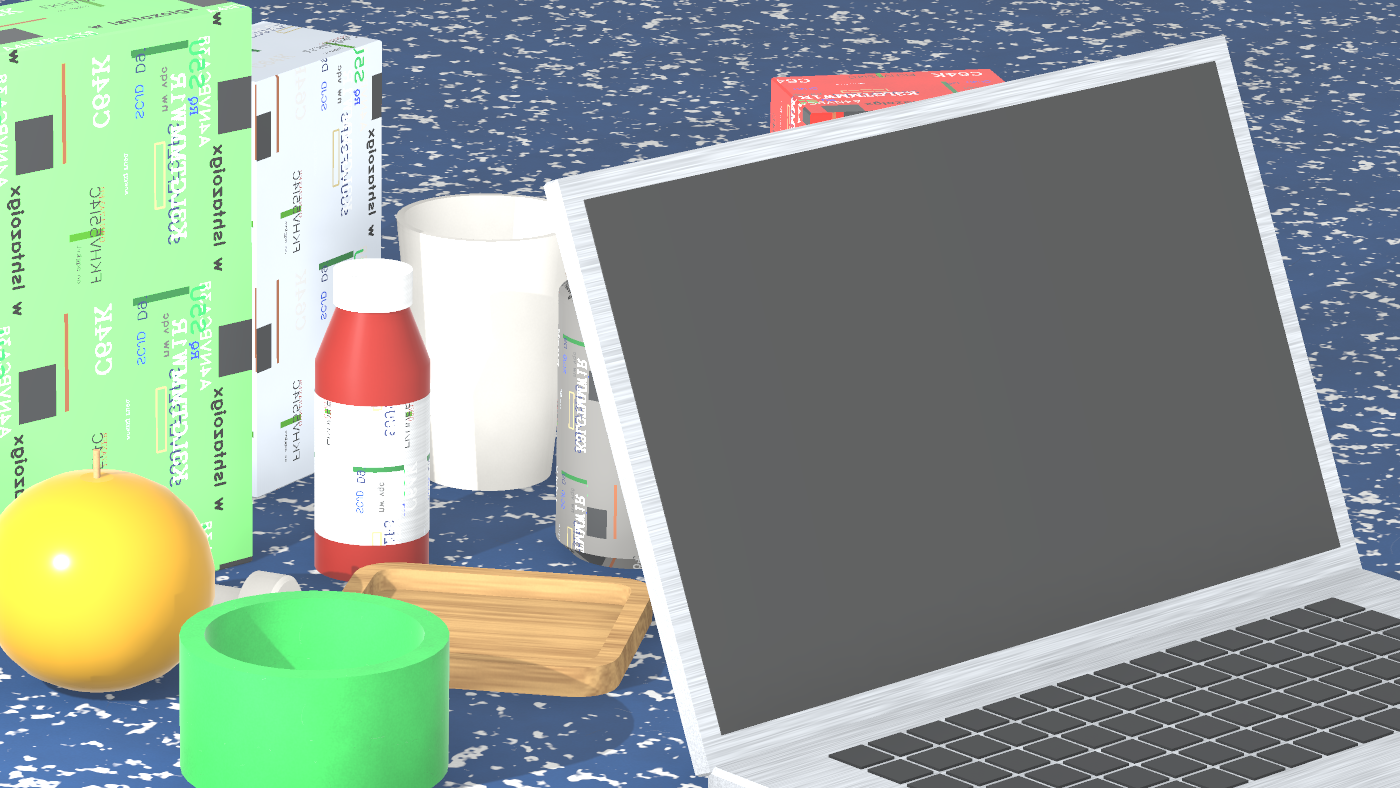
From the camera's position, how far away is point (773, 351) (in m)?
2.15

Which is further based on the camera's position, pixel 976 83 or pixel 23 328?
pixel 976 83

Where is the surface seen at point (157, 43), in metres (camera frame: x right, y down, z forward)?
(-0.199, -0.129, 2.249)

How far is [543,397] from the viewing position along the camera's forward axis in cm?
242.6

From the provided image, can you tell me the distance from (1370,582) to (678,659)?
0.33 metres

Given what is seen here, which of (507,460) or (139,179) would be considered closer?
(139,179)

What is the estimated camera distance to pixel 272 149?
2.38 metres

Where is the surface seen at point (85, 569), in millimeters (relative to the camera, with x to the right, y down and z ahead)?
(-216, 62, 2152)

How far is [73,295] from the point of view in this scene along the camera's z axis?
7.373ft

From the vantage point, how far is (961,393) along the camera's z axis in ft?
7.23

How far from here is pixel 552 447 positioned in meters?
2.45

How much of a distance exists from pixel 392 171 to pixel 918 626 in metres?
0.79

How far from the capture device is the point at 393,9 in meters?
3.23

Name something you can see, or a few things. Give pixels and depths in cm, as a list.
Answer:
- bottle (371,424): 229.9 cm
- laptop (985,447): 220.6 cm

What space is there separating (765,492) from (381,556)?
23.2 centimetres

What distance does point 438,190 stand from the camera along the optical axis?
2.87 meters

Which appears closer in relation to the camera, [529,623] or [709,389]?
[709,389]

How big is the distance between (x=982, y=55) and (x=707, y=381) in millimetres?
1051
